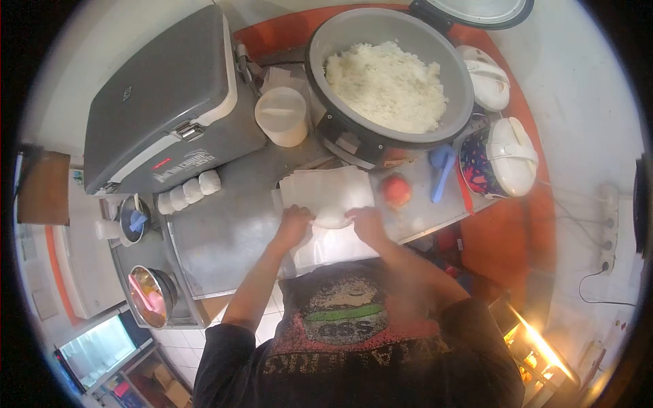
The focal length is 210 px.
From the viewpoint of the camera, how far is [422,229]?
652 millimetres

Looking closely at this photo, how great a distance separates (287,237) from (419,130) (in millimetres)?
418

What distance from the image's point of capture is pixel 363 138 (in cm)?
33.8

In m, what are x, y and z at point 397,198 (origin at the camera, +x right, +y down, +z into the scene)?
(0.196, -0.021, 0.612)

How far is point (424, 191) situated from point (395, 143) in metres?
0.38

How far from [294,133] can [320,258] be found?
0.37 m

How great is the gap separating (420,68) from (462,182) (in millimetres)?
446

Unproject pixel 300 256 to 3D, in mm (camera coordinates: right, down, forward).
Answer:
(-99, 155, 618)

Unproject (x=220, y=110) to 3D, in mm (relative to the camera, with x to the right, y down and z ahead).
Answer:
(-194, -163, 294)

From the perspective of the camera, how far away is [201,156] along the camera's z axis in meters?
0.44

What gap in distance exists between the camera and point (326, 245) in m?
0.63

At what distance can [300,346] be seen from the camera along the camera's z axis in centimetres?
22.6

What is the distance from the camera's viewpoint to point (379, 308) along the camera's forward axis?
298mm

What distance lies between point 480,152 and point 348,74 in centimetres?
45.8

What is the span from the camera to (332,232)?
2.058 ft

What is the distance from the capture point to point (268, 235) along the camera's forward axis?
632 millimetres

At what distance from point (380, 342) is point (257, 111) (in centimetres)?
54.6

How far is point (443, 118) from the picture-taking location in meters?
0.43
